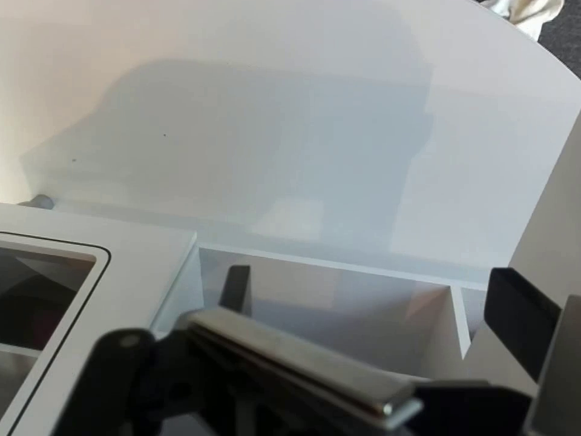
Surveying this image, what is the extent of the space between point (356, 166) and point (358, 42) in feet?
0.37

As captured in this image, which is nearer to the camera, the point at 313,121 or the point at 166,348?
the point at 166,348

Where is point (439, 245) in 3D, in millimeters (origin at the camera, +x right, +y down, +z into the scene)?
(152, 28, 456)

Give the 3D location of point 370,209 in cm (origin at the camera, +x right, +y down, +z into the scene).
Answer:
(8.0, -0.8, 44.7)

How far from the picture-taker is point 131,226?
428 mm

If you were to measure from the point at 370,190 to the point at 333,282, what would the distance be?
96 millimetres

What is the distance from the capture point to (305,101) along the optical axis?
0.39 meters

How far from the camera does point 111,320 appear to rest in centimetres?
33.7

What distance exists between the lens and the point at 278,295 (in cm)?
44.6

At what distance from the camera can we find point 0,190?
0.53 meters

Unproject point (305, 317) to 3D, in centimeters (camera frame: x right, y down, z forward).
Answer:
(1.6, 10.3, 45.9)

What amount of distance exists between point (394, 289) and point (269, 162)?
17.0 cm

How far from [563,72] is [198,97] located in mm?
302

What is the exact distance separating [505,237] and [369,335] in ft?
0.54

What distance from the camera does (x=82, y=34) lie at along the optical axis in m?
0.40

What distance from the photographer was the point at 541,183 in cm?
39.9

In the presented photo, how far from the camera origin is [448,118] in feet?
1.25

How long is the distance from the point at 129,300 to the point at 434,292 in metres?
0.27

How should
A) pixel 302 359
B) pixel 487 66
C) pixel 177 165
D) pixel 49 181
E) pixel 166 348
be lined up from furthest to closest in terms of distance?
pixel 49 181 > pixel 177 165 > pixel 487 66 > pixel 166 348 > pixel 302 359

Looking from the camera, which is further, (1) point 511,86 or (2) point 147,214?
(2) point 147,214

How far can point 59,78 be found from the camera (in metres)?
0.43

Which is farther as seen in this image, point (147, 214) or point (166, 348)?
point (147, 214)

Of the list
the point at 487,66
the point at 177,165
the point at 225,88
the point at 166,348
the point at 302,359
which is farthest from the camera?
the point at 177,165
